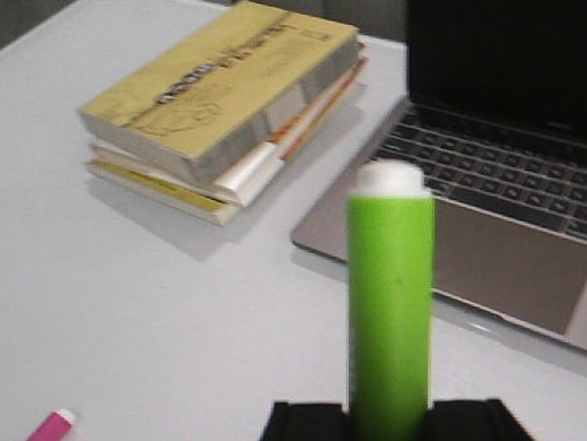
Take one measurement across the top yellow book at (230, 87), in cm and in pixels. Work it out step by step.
True span ≈ 21.7 cm
Opposite edges: (132, 153), (331, 21)
Apparent span = sqrt((331 - 132)^2 + (153 - 21)^2) = 239 px
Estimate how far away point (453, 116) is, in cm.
59.6
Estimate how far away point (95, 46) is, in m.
0.747
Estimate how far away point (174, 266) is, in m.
0.510
